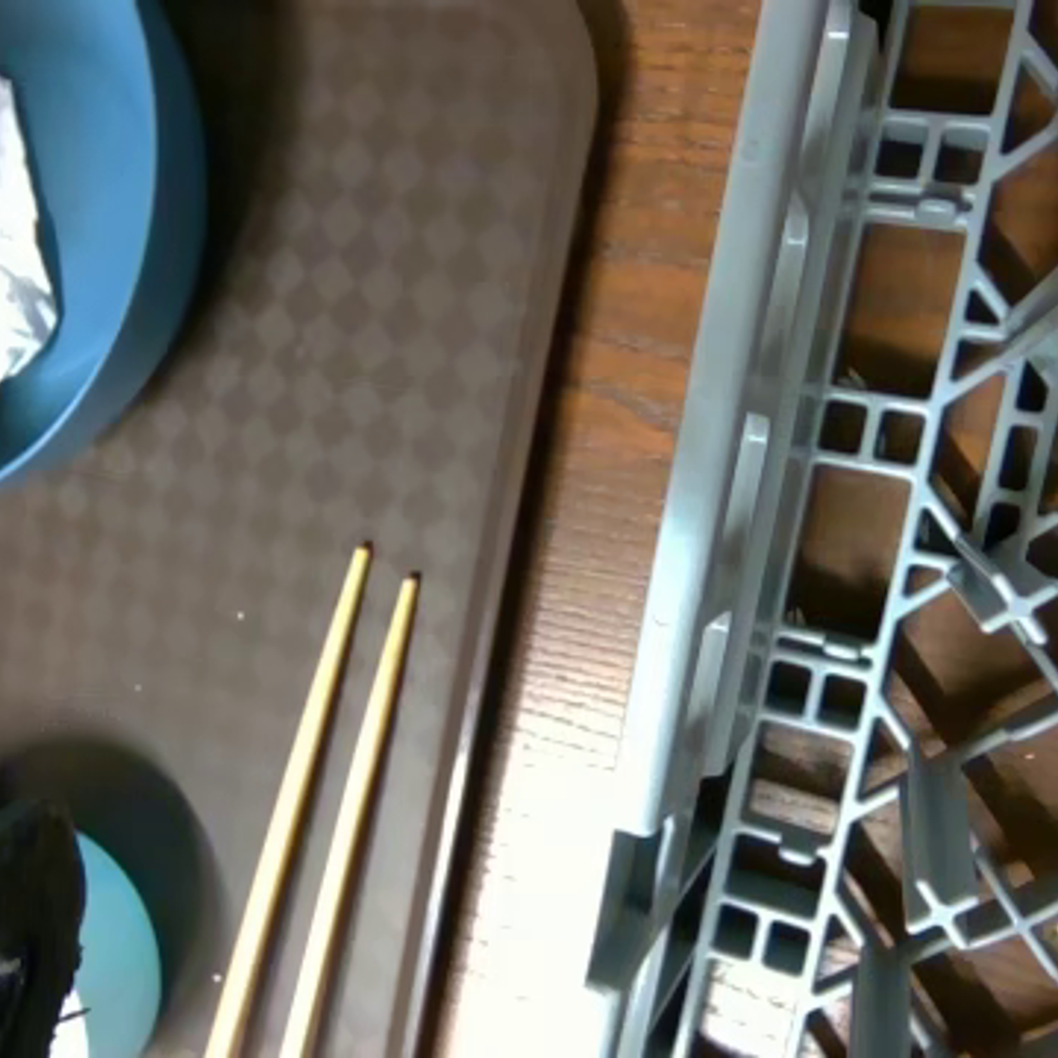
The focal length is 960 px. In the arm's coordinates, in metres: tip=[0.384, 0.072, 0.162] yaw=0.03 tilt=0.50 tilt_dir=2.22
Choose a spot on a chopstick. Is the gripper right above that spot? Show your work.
Chopstick: at (301, 768)
Going straight down, the gripper lands at: (747, 669)
Gap right in the picture: about -0.148 m
Gap up in the picture: about -0.050 m
Picture right, in the arm's axes = (cos(yaw), sin(yaw)) = (cos(0.03), sin(0.03)) = (1.000, 0.030)
Picture up, in the arm's axes = (-sin(yaw), cos(yaw)) = (-0.030, 1.000)
Move = gap right * picture right + gap up * picture up = -0.148 * (1.000, 0.030) + (-0.050) * (-0.030, 1.000) = (-0.146, -0.054) m
New position = tip + move = (0.384, 0.072) + (-0.146, -0.054) = (0.238, 0.018) m
Length of the move = sqrt((-0.146)^2 + (-0.054)^2) = 0.156 m
Lined up (within 0.02 m)? 0.156 >= 0.02, so no
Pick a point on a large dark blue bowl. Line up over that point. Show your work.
Large dark blue bowl: at (83, 54)
Going straight down, the gripper lands at: (747, 669)
Gap right in the picture: about -0.224 m
Gap up in the picture: about 0.182 m
Picture right, in the arm's axes = (cos(yaw), sin(yaw)) = (cos(0.03), sin(0.03)) = (1.000, 0.030)
Picture up, in the arm's axes = (-sin(yaw), cos(yaw)) = (-0.030, 1.000)
Move = gap right * picture right + gap up * picture up = -0.224 * (1.000, 0.030) + 0.182 * (-0.030, 1.000) = (-0.229, 0.175) m
New position = tip + move = (0.384, 0.072) + (-0.229, 0.175) = (0.155, 0.247) m
Length of the move = sqrt((-0.229)^2 + 0.175^2) = 0.288 m
Lined up already (within 0.02 m)? 0.288 >= 0.02, so no
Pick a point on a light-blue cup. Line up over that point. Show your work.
Light-blue cup: at (116, 980)
Going straight down, the gripper lands at: (747, 669)
Gap right in the picture: about -0.213 m
Gap up in the picture: about -0.125 m
Picture right, in the arm's axes = (cos(yaw), sin(yaw)) = (cos(0.03), sin(0.03)) = (1.000, 0.030)
Picture up, in the arm's axes = (-sin(yaw), cos(yaw)) = (-0.030, 1.000)
Move = gap right * picture right + gap up * picture up = -0.213 * (1.000, 0.030) + (-0.125) * (-0.030, 1.000) = (-0.209, -0.131) m
New position = tip + move = (0.384, 0.072) + (-0.209, -0.131) = (0.175, -0.059) m
Length of the move = sqrt((-0.209)^2 + (-0.131)^2) = 0.247 m
Lined up already (within 0.02 m)? 0.247 >= 0.02, so no
